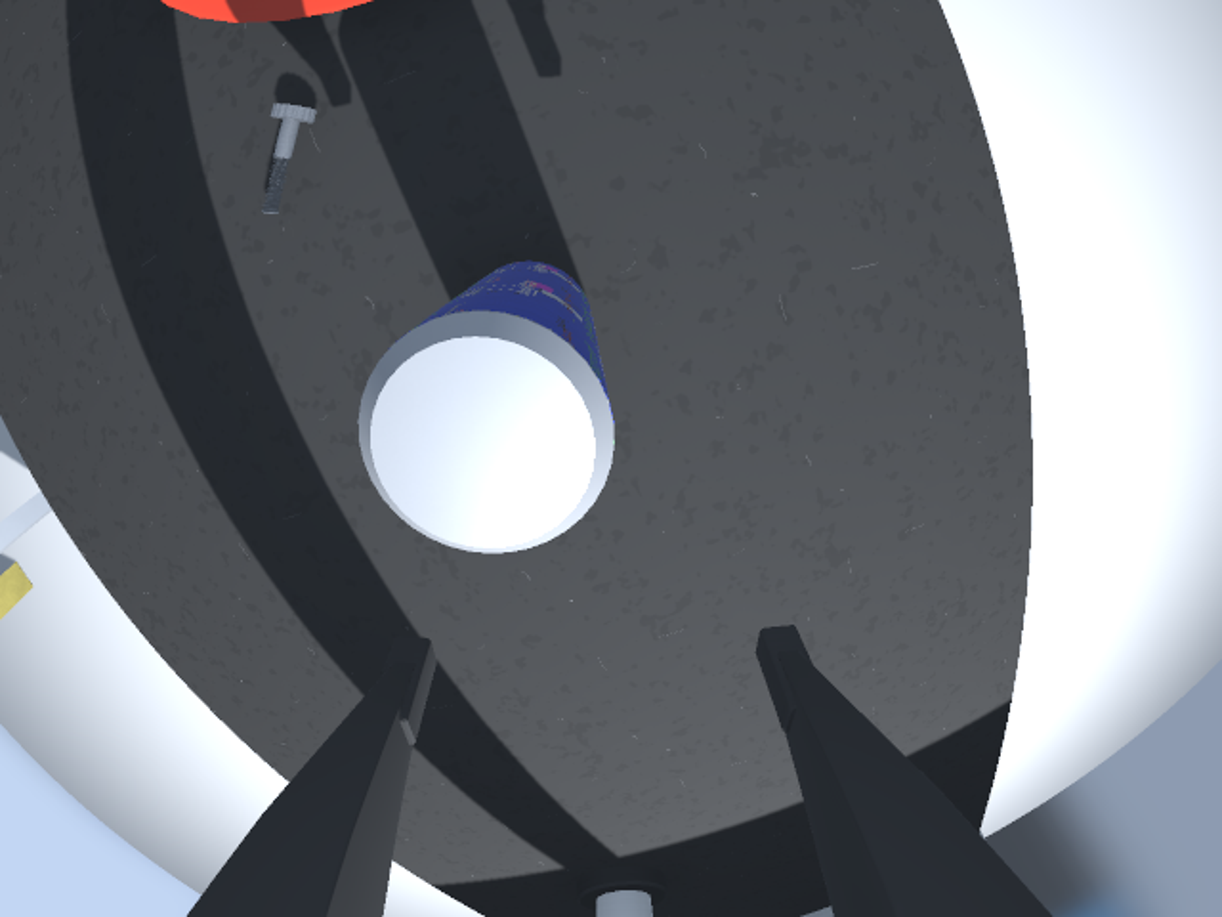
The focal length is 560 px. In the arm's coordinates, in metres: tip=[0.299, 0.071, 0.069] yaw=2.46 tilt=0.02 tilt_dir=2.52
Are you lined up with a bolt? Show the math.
Bolt: at (285, 149)
Where the gripper would land: (581, 418)
Gap right in the image ≈ -0.120 m
Gap up in the image ≈ 0.127 m
Image right, in the arm's axes = (cos(yaw), sin(yaw)) = (cos(2.46), sin(2.46)) = (-0.777, 0.630)
Image up, in the arm's axes = (-sin(yaw), cos(yaw)) = (-0.630, -0.777)
Move = gap right × image right + gap up × image up = -0.120 × (-0.777, 0.630) + 0.127 × (-0.630, -0.777) = (0.013, -0.174) m
New position = tip + move = (0.299, 0.071) + (0.013, -0.174) = (0.312, -0.103) m
Length of the move = √(0.013² + (-0.174)²) = 0.174 m
Lined up (within 0.02 m)? 0.174 ≥ 0.02, so no
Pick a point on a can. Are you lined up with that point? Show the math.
Can: at (493, 415)
Where the gripper would land: (581, 418)
Gap right in the image ≈ -0.018 m
Gap up in the image ≈ 0.050 m
Image right, in the arm's axes = (cos(yaw), sin(yaw)) = (cos(2.46), sin(2.46)) = (-0.777, 0.630)
Image up, in the arm's axes = (-sin(yaw), cos(yaw)) = (-0.630, -0.777)
Move = gap right × image right + gap up × image up = -0.018 × (-0.777, 0.630) + 0.050 × (-0.630, -0.777) = (-0.018, -0.050) m
New position = tip + move = (0.299, 0.071) + (-0.018, -0.050) = (0.281, 0.021) m
Length of the move = √((-0.018)² + (-0.050)²) = 0.053 m
Lined up (within 0.02 m)? 0.053 ≥ 0.02, so no
